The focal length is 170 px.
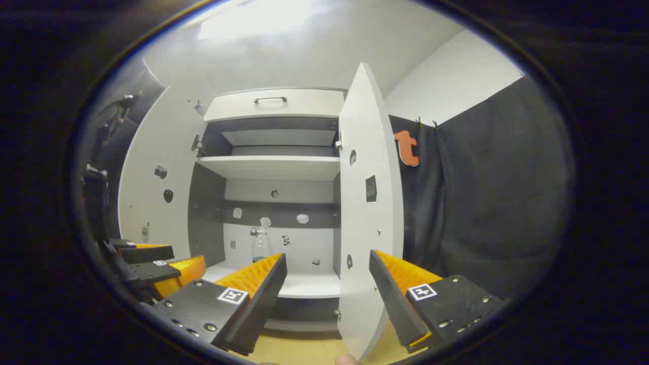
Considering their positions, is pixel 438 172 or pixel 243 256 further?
pixel 438 172

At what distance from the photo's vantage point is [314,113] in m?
0.453

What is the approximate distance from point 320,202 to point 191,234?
540mm

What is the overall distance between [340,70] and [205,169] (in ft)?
5.004

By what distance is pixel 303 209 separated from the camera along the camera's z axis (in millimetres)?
705

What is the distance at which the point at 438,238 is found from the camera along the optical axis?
32.47 inches

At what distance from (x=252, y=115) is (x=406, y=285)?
55.2 centimetres

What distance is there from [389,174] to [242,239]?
667mm

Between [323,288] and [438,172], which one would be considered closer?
[323,288]

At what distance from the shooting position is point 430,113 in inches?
39.44

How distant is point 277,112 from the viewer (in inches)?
17.22

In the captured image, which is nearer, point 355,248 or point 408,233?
point 355,248

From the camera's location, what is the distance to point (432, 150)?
929mm

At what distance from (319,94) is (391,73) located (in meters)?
1.335

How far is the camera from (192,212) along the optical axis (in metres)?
0.368

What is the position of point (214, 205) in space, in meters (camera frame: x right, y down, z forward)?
(-0.425, 0.083, 0.520)

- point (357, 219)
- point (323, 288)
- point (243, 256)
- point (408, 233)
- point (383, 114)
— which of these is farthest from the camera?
point (408, 233)

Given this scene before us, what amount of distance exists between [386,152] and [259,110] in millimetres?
429

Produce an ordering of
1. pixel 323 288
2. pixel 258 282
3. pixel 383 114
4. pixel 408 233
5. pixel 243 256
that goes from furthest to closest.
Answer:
pixel 408 233, pixel 243 256, pixel 323 288, pixel 383 114, pixel 258 282

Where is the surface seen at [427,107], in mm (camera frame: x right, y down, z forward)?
(856, -752, 1020)

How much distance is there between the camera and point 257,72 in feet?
3.580

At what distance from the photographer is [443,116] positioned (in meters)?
0.873

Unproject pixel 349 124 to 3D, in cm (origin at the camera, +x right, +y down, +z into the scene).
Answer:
(5.8, -17.0, 36.7)
